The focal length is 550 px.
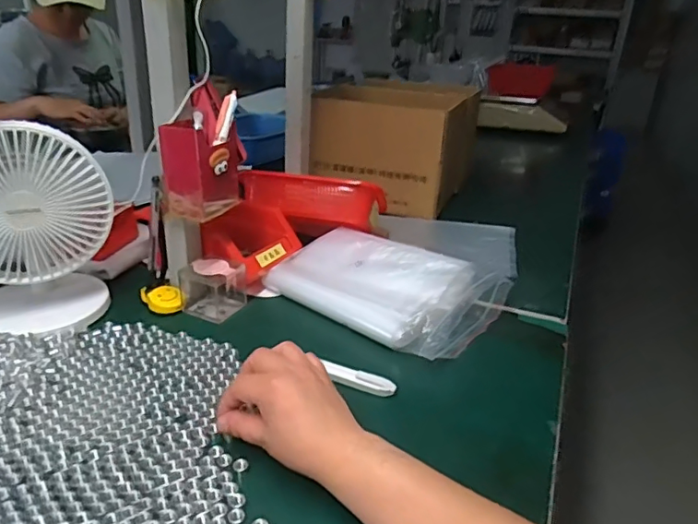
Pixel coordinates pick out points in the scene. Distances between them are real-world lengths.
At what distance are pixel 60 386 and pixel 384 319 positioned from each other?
327 mm

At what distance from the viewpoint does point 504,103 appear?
1666 mm

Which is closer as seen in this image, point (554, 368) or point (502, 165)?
point (554, 368)

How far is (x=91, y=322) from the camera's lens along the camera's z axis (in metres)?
0.601

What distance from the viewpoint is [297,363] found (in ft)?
1.463

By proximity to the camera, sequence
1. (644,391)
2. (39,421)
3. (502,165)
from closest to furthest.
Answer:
(39,421), (502,165), (644,391)

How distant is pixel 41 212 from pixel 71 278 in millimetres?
143

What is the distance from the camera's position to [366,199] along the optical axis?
0.773 metres

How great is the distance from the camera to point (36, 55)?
137.5cm

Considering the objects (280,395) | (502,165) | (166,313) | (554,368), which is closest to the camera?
(280,395)

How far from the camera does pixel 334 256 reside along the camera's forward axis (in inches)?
27.95

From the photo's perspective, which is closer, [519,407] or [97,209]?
[519,407]

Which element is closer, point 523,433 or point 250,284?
point 523,433

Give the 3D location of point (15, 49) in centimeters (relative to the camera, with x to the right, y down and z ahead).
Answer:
(-83.0, -52.9, 134.9)

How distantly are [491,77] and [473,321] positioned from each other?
4.790 feet

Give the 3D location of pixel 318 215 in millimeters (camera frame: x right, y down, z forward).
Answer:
(-44, -67, 781)

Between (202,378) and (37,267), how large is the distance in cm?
22.6

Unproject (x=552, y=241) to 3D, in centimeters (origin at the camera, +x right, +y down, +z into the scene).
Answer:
(72.1, -7.4, 194.1)

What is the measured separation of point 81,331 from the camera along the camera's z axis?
582mm

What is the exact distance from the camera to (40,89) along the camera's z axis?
54.27 inches

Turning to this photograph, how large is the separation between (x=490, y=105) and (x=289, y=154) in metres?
0.995

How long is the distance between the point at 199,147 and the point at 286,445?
31.3 cm

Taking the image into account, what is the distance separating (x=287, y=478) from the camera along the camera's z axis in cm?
41.6
